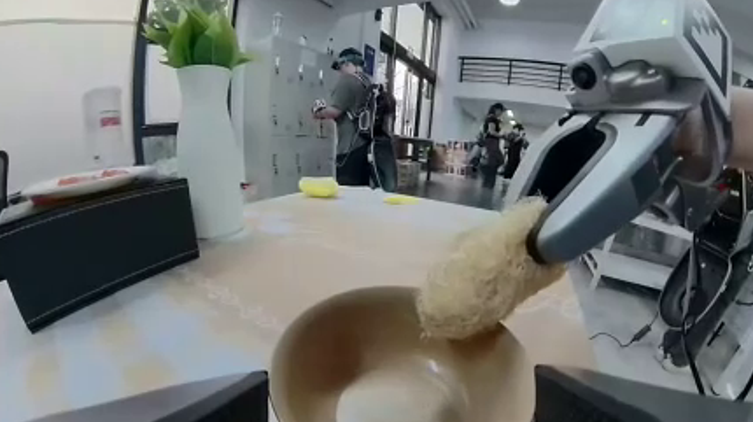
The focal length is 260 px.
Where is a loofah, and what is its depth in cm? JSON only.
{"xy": [487, 274], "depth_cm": 12.0}
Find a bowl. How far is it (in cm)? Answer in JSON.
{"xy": [398, 410], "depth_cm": 12.9}
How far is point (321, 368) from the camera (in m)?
0.132
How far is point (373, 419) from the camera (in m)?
0.123
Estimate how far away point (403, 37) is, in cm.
407.1
